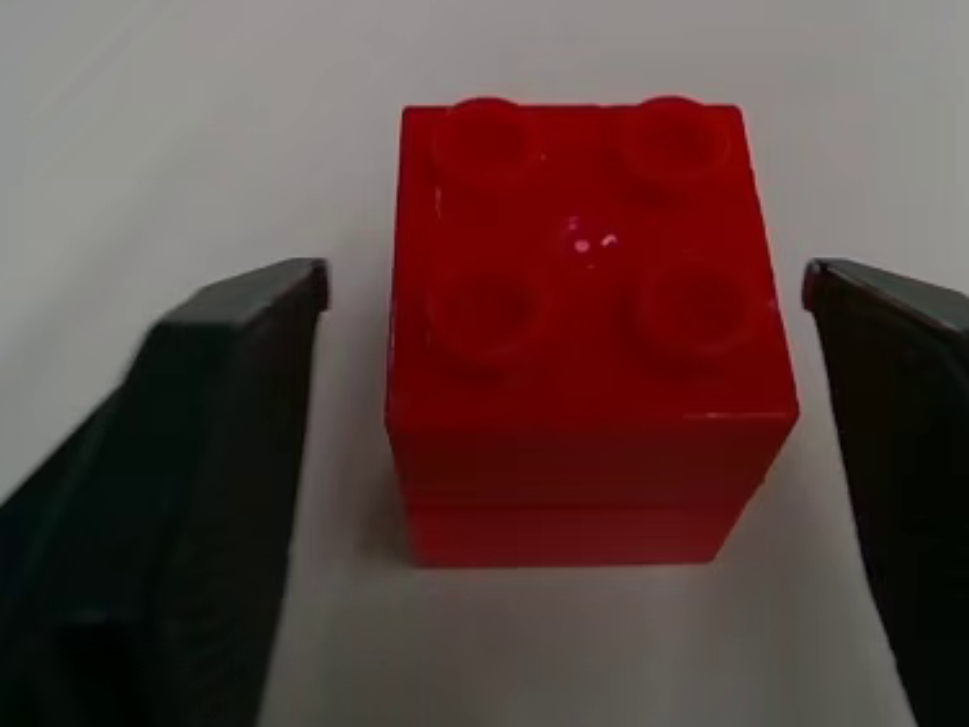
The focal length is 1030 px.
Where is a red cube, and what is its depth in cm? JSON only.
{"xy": [596, 400], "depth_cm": 7.9}
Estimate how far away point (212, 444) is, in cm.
6.9
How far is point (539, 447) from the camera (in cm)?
8.1
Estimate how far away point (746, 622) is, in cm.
9.8
